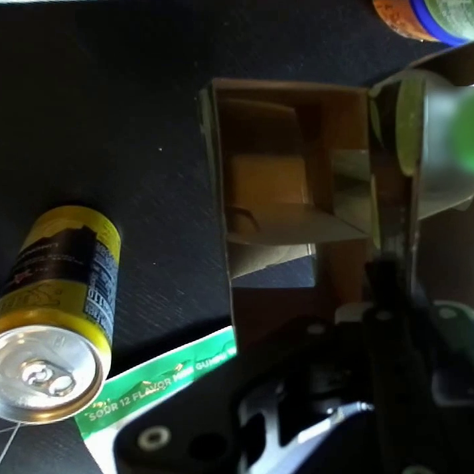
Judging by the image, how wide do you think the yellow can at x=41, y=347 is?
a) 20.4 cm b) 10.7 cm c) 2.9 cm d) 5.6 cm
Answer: d
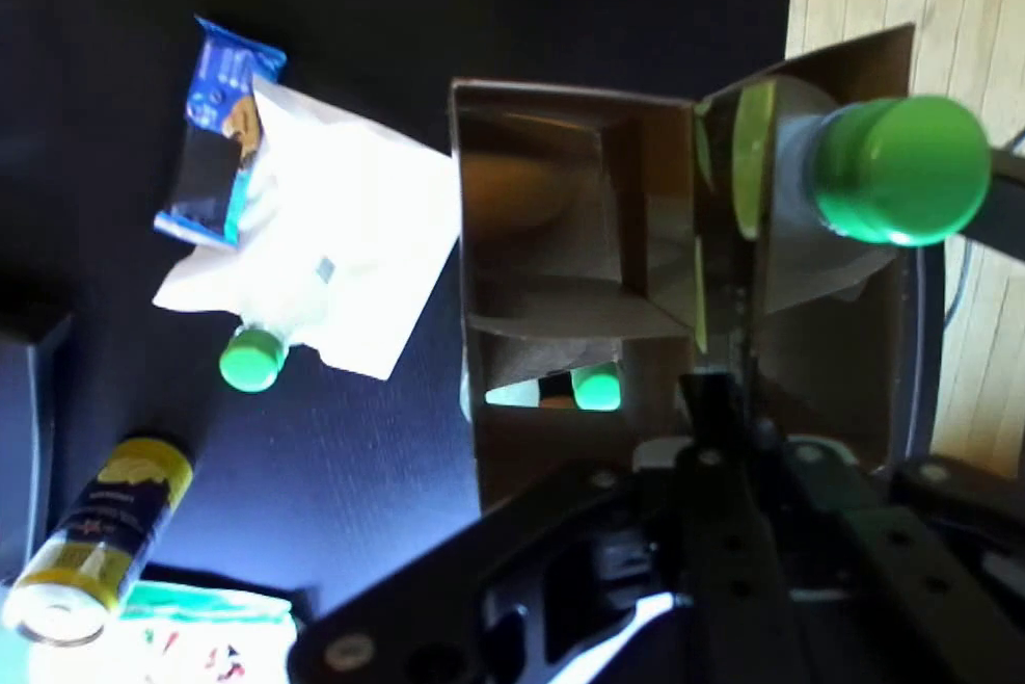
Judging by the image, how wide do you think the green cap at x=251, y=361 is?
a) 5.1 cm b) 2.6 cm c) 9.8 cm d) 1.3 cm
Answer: b
